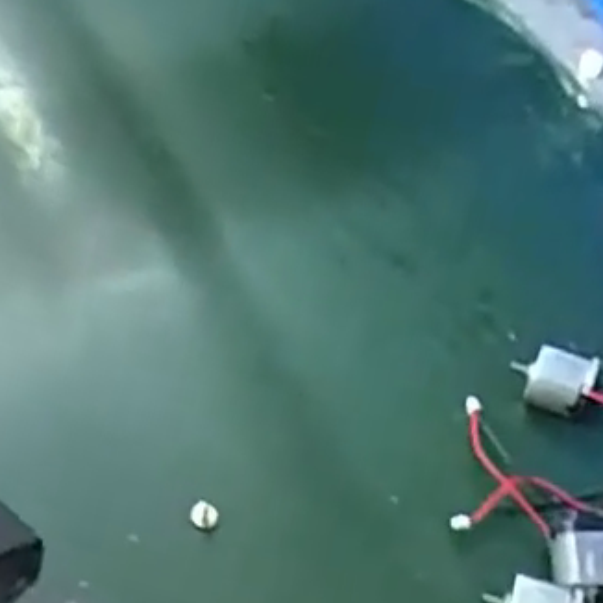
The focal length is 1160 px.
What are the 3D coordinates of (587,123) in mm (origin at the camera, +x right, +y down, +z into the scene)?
(115, -70, 477)

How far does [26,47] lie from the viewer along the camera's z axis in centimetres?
59.6

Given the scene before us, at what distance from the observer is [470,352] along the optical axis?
0.399m

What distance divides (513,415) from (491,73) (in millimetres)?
185

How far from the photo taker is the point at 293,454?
0.376 m

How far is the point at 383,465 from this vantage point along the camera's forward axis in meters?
0.366

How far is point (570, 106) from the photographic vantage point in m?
0.471

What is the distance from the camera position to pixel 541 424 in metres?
0.387

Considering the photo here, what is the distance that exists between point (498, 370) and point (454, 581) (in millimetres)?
81

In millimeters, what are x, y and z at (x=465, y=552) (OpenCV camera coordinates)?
(50, 76, 346)

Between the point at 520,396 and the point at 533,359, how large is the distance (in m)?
0.013

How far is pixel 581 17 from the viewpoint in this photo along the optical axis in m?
0.525

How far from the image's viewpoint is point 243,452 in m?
0.380

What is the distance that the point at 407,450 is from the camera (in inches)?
14.63

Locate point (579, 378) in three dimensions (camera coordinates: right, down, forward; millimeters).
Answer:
(90, 25, 374)
